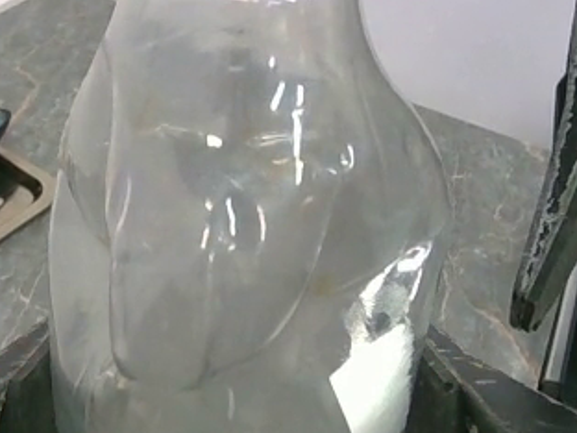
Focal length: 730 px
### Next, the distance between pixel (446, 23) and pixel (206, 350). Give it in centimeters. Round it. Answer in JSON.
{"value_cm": 80}

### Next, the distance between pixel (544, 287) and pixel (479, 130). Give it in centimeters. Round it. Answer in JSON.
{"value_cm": 71}

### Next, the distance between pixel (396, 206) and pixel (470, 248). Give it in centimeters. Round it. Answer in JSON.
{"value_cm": 59}

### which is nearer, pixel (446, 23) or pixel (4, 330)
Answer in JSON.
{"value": "pixel (4, 330)"}

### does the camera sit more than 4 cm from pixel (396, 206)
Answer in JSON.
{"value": true}

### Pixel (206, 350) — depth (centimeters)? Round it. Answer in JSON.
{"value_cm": 8}

